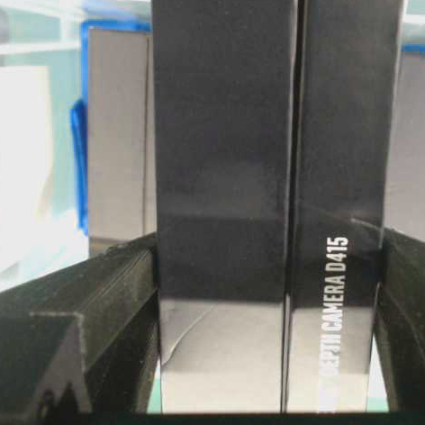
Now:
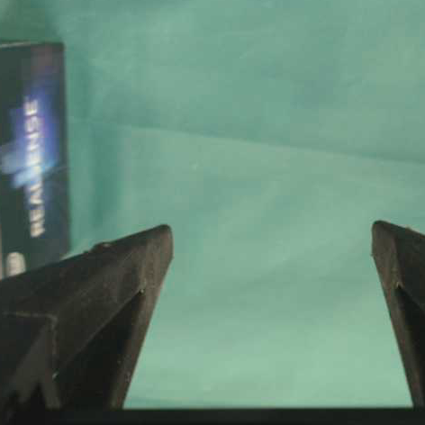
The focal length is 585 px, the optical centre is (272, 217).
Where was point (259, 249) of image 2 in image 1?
out of view
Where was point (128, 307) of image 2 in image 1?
on the gripper
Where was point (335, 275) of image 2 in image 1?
out of view
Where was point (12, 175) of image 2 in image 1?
out of view
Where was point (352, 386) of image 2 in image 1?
out of view
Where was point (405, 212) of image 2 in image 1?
out of view
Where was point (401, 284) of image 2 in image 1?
on the gripper
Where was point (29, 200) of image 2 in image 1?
out of view
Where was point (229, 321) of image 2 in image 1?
out of view
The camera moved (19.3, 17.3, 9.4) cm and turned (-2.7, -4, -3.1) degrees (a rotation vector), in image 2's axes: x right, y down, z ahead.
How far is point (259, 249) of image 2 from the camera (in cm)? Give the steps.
Same point in image 1: out of view, so can't triangulate
Depth by eye ~ 39.5 cm
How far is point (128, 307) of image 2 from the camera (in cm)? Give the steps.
Same point in image 1: it moves with the camera, so can't triangulate
Depth by eye ~ 13.5 cm
